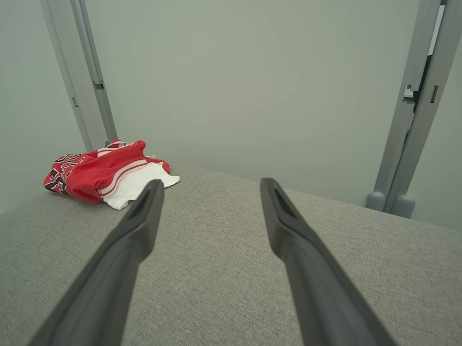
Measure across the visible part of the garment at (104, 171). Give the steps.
Real size ≈ 19.2 cm
Edge pixels: (48, 189), (150, 157)
Size in the image = √((150 - 48)² + (189 - 157)²) = 107 px
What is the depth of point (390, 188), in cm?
56.3
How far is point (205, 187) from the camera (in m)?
0.42
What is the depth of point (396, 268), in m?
0.25
